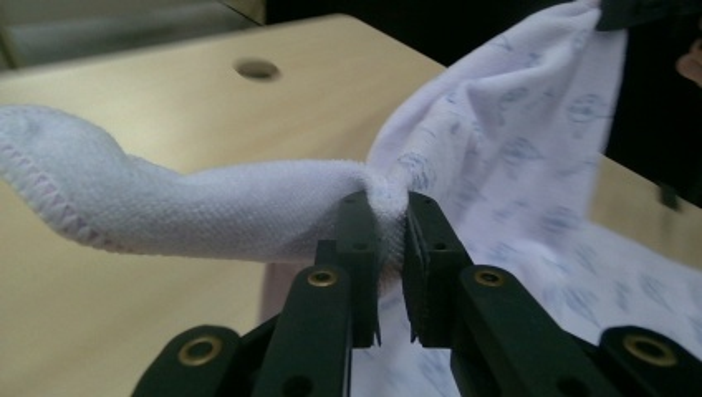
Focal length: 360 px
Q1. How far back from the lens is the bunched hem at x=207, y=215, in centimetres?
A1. 9.7 centimetres

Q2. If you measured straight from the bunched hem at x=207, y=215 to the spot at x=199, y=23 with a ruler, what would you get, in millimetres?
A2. 2079 millimetres

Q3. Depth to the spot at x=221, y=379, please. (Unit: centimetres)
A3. 4.9 centimetres

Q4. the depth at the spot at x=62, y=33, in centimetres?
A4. 146.9 centimetres

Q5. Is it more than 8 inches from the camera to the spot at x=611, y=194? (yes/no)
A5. Yes

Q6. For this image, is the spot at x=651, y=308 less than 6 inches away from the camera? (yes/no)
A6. No

